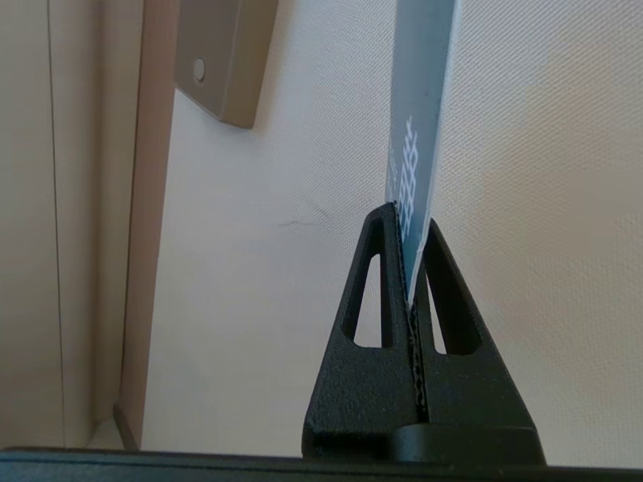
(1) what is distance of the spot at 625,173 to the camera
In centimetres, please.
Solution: 12.9
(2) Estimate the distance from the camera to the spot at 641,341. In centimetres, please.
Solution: 13.1
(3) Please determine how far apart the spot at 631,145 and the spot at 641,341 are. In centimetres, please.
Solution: 6.3
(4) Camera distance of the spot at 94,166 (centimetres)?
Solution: 64.1
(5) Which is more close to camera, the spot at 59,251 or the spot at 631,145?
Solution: spot at 631,145
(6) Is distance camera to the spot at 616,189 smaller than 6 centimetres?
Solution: no
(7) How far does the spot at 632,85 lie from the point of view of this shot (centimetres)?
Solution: 12.5
